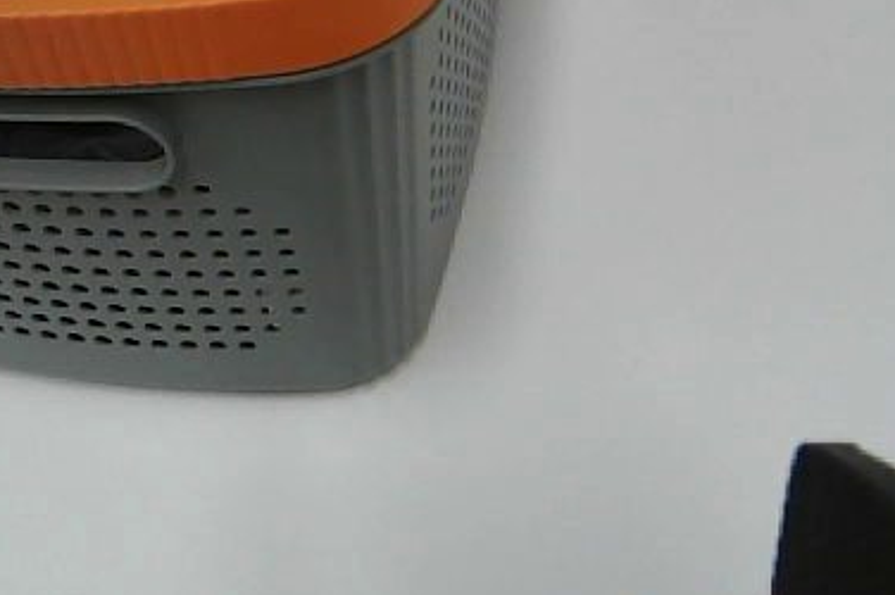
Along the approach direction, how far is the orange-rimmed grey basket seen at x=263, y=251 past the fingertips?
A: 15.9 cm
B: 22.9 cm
B
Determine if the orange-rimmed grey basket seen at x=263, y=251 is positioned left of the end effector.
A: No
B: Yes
B
